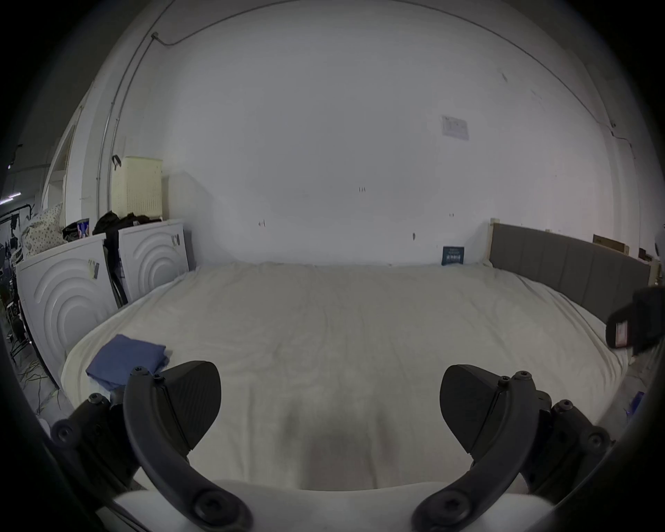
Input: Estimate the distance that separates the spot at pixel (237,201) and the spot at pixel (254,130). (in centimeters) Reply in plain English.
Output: Roughly 50.4 cm.
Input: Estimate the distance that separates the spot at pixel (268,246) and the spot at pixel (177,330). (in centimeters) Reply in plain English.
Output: Roughly 86.4 cm.
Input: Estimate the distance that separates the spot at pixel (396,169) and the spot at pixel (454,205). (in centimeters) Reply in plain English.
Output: Roughly 46.4 cm.
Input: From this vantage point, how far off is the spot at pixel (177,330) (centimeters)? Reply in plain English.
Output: Roughly 44.8 cm.
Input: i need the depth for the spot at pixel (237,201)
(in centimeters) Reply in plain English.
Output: The depth is 117.9 cm.
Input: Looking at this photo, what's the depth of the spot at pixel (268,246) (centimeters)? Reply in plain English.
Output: The spot at pixel (268,246) sits about 124.7 cm away.
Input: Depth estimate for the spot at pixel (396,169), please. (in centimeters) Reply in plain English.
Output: Maybe 107.8 cm.
